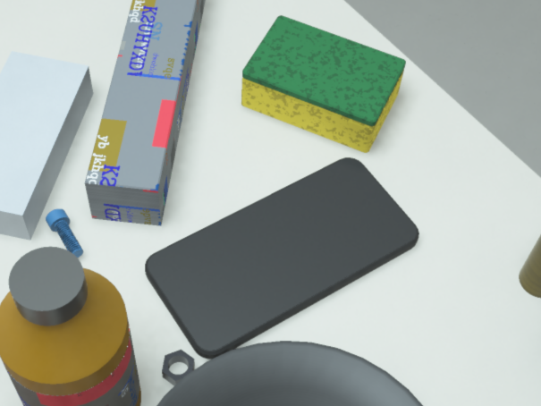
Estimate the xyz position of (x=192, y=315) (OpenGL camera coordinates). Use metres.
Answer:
(-0.043, -0.062, -0.484)

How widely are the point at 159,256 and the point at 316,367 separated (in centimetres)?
11.2

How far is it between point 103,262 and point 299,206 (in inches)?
4.72

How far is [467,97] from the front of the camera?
6.013 feet

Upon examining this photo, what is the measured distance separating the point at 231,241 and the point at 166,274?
0.140ft

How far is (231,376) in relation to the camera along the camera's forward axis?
1.499 ft

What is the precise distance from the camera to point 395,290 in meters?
0.509

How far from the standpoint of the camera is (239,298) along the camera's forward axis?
0.492 metres

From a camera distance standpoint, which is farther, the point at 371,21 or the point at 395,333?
the point at 371,21

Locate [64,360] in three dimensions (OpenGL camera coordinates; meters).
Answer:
(-0.086, -0.066, -0.368)

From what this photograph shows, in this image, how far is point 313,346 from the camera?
465 mm

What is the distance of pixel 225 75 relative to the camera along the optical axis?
1.959ft

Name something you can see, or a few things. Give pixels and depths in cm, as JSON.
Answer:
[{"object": "nut", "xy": [173, 359], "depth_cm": 47.3}, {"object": "phone", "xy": [279, 256], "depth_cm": 50.9}, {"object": "box", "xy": [147, 94], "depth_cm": 53.5}]

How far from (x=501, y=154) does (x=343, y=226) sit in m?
0.124

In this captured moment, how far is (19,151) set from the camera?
519 millimetres

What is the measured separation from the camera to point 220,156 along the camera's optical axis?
21.96 inches
